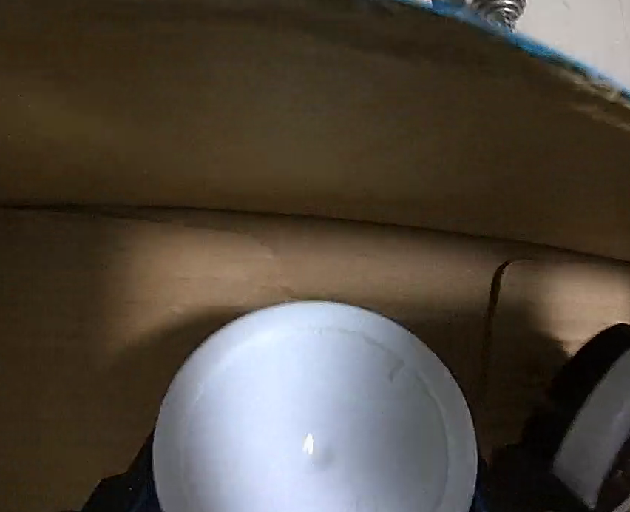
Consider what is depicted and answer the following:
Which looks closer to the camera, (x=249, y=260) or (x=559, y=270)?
(x=249, y=260)

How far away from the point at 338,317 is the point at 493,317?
0.09m

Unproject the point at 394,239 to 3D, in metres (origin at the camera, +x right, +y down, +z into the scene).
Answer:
(0.026, -0.006, 0.150)

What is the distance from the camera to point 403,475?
0.08 meters

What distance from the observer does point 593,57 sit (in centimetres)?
114.6

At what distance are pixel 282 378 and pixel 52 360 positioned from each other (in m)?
0.09

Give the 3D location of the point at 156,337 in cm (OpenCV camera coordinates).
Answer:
(-4.9, 2.4, 13.2)

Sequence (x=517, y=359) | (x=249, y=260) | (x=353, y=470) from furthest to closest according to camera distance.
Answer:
(x=517, y=359) > (x=249, y=260) > (x=353, y=470)

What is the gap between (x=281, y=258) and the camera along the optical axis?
0.14 metres

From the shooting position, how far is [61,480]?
121 millimetres

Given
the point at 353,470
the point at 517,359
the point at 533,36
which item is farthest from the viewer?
the point at 533,36

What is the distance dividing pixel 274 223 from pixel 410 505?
0.09 meters

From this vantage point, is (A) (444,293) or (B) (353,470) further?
(A) (444,293)

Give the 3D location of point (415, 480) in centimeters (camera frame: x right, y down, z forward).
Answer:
(2.0, 4.4, 8.0)

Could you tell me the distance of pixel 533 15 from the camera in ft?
3.55

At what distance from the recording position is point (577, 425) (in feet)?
0.35

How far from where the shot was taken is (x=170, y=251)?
0.13 metres

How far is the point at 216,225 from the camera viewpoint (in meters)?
0.14

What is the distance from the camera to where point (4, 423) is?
11.6cm

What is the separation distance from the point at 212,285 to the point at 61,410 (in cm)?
6.4

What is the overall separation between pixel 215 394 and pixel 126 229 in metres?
0.07

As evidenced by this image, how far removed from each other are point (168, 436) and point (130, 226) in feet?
0.24

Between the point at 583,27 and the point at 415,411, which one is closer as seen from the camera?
the point at 415,411
